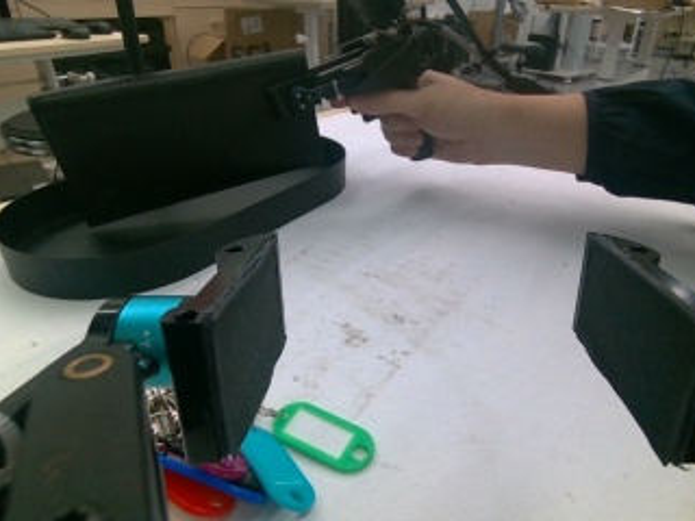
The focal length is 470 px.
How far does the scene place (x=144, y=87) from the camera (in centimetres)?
33.4

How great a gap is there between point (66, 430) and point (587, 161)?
394 millimetres

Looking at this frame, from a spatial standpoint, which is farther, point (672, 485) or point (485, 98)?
point (485, 98)

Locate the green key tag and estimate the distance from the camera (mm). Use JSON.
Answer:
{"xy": [326, 435], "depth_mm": 211}

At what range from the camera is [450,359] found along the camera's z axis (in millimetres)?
251

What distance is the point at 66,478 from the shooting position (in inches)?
2.00

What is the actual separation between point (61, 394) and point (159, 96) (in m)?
0.321

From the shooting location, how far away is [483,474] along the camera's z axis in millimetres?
191

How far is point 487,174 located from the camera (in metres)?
0.485

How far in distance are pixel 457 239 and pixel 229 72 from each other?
0.696 ft

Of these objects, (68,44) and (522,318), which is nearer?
(522,318)

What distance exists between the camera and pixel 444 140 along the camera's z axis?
0.402m

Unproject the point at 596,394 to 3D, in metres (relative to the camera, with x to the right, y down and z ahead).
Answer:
(0.125, 0.067, 0.225)

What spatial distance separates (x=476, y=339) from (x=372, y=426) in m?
0.085

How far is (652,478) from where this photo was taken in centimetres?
18.5

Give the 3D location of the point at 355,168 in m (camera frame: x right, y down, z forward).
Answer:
(0.009, -0.098, 0.504)

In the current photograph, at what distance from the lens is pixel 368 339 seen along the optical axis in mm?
267

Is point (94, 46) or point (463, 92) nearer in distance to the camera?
point (463, 92)
